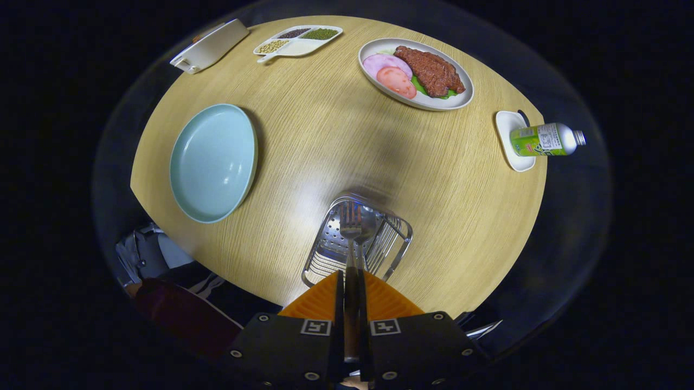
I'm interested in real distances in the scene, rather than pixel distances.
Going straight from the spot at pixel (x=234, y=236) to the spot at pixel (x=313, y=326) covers 25.2 cm.
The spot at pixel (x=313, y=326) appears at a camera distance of 6.1 cm.
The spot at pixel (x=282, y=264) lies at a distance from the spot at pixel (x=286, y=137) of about 21.9 cm.
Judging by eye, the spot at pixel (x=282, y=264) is 25.3 cm from the camera.
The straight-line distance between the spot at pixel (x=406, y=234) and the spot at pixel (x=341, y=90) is 26.4 cm.
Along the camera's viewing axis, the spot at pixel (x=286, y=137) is 22.2 cm out.
